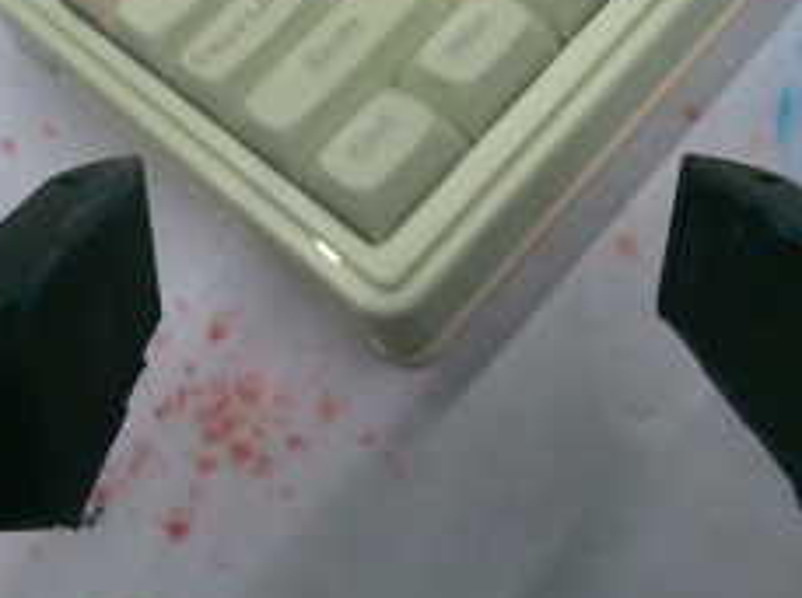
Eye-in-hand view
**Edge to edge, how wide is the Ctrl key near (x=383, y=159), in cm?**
Around 2.1 centimetres, I'd say.

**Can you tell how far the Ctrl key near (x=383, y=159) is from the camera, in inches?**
I'd say 4.6 inches.

